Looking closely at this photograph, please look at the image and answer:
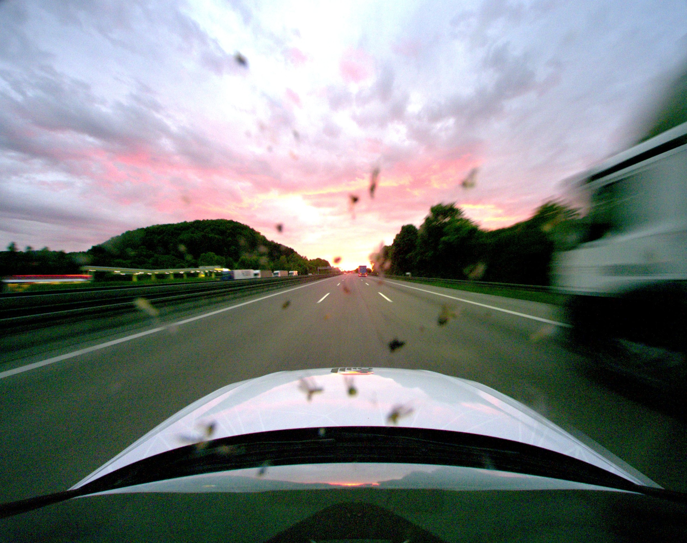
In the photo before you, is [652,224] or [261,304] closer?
[652,224]

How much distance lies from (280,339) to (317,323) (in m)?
2.00

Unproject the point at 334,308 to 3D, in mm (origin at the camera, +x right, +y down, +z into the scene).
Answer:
(-588, 1661, 11326)

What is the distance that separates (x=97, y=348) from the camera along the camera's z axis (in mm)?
5351

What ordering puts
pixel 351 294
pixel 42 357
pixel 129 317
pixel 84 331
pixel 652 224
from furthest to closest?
pixel 351 294
pixel 129 317
pixel 84 331
pixel 42 357
pixel 652 224

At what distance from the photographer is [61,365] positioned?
4.44m

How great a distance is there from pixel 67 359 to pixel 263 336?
138 inches

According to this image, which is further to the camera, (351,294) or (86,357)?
(351,294)

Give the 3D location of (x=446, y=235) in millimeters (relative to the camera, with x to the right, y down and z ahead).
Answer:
(13907, -4828, 36403)

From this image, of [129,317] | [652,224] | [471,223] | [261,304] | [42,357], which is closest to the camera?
[652,224]

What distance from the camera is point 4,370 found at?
4.18m

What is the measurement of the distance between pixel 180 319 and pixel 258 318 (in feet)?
9.11

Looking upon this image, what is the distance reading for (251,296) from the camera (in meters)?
17.3

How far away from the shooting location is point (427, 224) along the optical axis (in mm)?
42510

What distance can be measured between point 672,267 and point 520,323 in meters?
5.46

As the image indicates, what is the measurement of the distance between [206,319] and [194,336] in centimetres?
262

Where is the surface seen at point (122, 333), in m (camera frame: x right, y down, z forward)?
(-5.96, 1.65, 6.77)

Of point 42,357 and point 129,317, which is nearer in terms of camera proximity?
point 42,357

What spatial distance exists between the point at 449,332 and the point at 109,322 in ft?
34.0

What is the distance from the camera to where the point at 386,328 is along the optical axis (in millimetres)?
7153

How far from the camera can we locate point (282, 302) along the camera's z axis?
13738mm

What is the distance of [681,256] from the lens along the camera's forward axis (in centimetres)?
262

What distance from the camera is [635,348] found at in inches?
123
